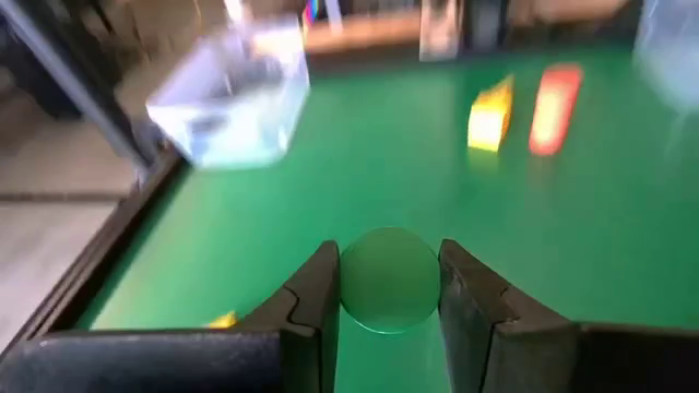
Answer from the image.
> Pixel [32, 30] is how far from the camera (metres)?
1.267 m
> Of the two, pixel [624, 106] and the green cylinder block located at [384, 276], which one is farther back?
pixel [624, 106]
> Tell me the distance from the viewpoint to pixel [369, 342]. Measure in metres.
0.238 m
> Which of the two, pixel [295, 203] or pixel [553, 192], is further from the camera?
pixel [295, 203]
